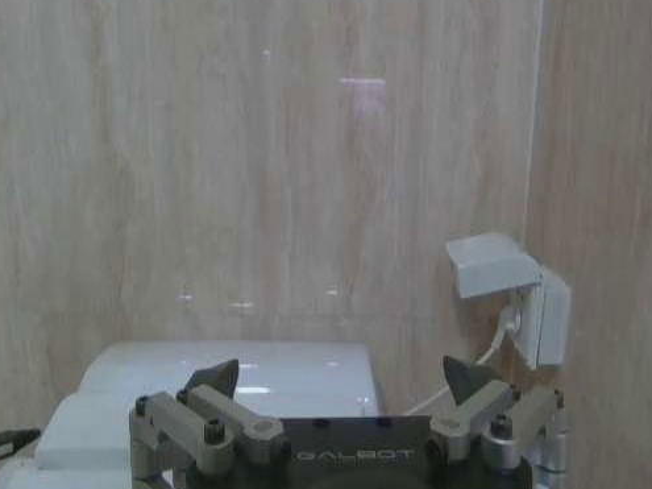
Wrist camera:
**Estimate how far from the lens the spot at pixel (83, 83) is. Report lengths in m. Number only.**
0.666

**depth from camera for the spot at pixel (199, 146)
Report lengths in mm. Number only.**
682

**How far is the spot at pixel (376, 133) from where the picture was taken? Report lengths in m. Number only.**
0.678

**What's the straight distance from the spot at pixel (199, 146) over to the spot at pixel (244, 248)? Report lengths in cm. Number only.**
14.2

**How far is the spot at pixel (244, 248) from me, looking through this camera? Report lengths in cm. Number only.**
71.1

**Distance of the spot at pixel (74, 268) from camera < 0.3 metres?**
No

